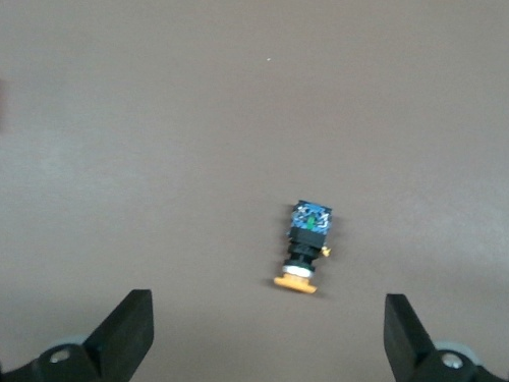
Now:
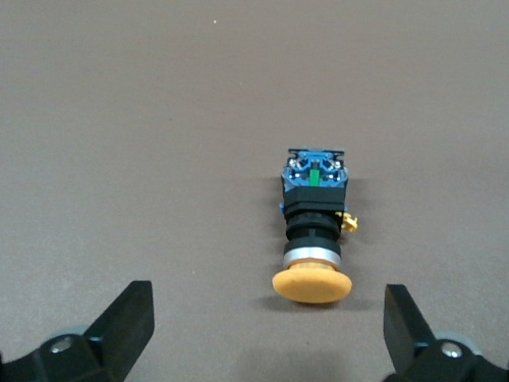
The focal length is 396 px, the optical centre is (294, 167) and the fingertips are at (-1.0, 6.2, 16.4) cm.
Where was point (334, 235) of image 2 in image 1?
[314, 259]
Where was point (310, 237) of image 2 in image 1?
[299, 261]
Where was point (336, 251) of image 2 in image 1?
[312, 270]
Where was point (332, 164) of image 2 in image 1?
[323, 215]
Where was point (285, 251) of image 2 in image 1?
[284, 264]
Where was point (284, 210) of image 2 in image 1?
[289, 236]
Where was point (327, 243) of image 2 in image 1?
[308, 266]
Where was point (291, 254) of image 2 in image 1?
[286, 268]
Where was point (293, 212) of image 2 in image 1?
[293, 241]
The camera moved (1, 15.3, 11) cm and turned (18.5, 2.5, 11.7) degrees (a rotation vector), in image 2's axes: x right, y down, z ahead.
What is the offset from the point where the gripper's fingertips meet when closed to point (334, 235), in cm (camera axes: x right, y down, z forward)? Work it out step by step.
Same point in image 1: (314, 259)
Lens distortion: small
Without the rotation = (314, 259) rotated by (-18.5, -2.5, -11.7) degrees = (333, 404)
Disparity in y = 404 − 235 = 169 px
Pixels from centre = 404 − 167 = 237 px
Depth = (focal length × move down − pixels from centre × move ahead) / disparity = (396 × 15.3 − 237 × 11) / 169 = (6058.8 − 2607) / 169 = 3451.8 / 169 = 20.4 cm
Right of the camera = (x − centre x) × depth / focal length = (334 − 294) × 20.4 / 396 = 2.1 cm
Down from the camera = (y − centre y) × depth / focal length = (235 − 167) × 20.4 / 396 = 3.5 cm
From the fingertips = (right, down, depth) − fingertips = (2.1, 3.5, 20.4) − (-1.0, 6.2, 16.4) = (3.1, -2.7, 4.0) cm
Would the fingertips close on that exact spot? no
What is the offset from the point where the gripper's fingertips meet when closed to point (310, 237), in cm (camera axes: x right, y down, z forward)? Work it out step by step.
Same point in image 1: (299, 261)
Lens distortion: small
Without the rotation = (299, 261) rotated by (-18.5, -2.5, -11.7) degrees = (317, 410)
Disparity in y = 410 − 237 = 173 px
Pixels from centre = 410 − 167 = 243 px
Depth = (focal length × move down − pixels from centre × move ahead) / disparity = (396 × 15.3 − 243 × 11) / 173 = (6058.8 − 2673) / 173 = 3385.8 / 173 = 19.6 cm
Right of the camera = (x − centre x) × depth / focal length = (310 − 294) × 19.6 / 396 = 0.8 cm
Down from the camera = (y − centre y) × depth / focal length = (237 − 167) × 19.6 / 396 = 3.5 cm
From the fingertips = (right, down, depth) − fingertips = (0.8, 3.5, 19.6) − (-1.0, 6.2, 16.4) = (1.8, -2.7, 3.2) cm
Would the fingertips close on that exact spot? no
